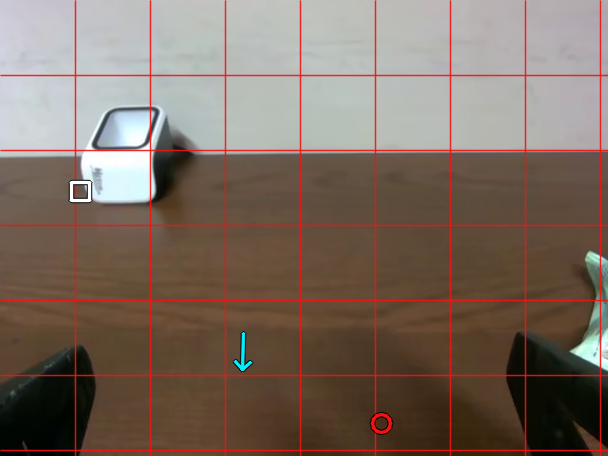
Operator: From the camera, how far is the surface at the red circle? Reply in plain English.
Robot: That's 26.0 cm.
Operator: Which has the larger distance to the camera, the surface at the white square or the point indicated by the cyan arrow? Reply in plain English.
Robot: The surface at the white square is further.
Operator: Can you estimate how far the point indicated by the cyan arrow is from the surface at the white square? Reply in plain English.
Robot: Straight line: 36.6 cm.
